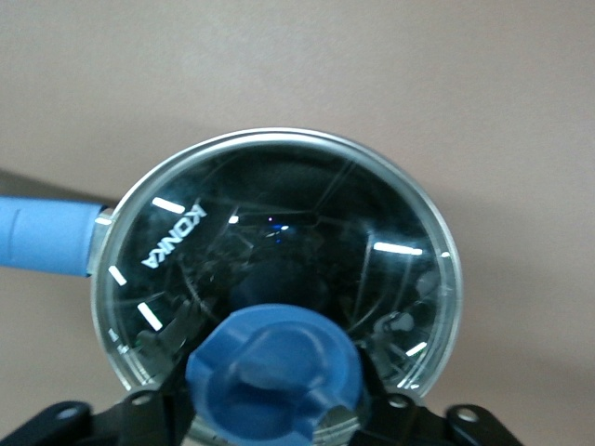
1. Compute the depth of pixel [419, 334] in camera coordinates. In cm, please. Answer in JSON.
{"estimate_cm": 18.5}
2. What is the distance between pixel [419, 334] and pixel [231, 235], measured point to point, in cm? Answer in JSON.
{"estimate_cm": 10.8}
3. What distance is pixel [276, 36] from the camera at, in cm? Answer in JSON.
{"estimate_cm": 21.7}
